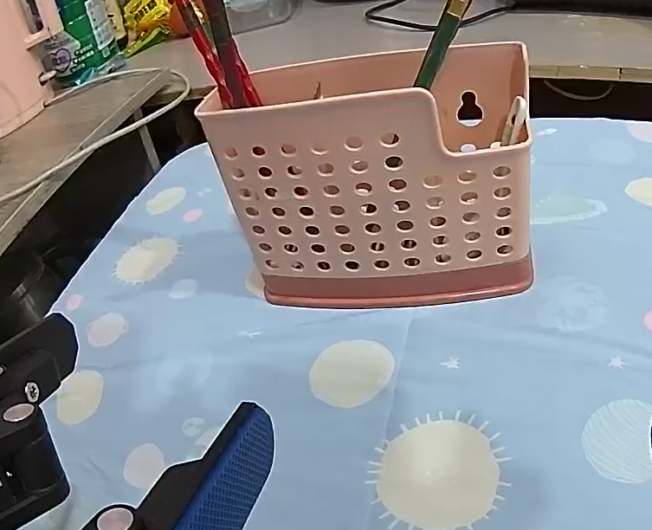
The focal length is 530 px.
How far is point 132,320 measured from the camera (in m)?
0.398

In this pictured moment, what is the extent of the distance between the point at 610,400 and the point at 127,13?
1031mm

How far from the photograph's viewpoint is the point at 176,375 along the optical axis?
1.132 feet

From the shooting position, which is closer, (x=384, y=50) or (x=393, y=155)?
(x=393, y=155)

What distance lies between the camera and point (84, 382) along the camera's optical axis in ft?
1.180

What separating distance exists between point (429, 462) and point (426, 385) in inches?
1.89

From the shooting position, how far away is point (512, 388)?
27.1cm

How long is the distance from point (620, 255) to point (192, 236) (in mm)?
346

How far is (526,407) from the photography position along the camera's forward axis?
260mm

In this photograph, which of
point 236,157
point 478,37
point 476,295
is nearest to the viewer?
point 236,157

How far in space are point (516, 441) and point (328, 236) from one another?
0.158 m

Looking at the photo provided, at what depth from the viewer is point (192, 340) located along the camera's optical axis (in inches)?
14.40

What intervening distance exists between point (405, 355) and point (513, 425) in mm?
78

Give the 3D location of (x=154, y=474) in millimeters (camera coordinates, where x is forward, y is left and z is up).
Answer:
(291, 107, -120)

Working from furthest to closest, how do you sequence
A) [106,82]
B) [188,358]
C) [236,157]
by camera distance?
[106,82] → [188,358] → [236,157]

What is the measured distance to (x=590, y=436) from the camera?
9.25 inches

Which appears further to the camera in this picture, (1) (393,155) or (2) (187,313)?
(2) (187,313)

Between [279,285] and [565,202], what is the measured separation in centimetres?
22.2

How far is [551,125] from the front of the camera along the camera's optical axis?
0.471 meters

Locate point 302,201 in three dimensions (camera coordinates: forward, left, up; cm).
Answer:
(30.9, 1.4, 3.6)

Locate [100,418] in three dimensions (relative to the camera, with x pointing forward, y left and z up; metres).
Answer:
(0.332, 0.157, -0.100)

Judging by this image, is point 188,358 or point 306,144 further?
point 188,358

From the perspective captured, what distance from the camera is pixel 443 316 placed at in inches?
12.78
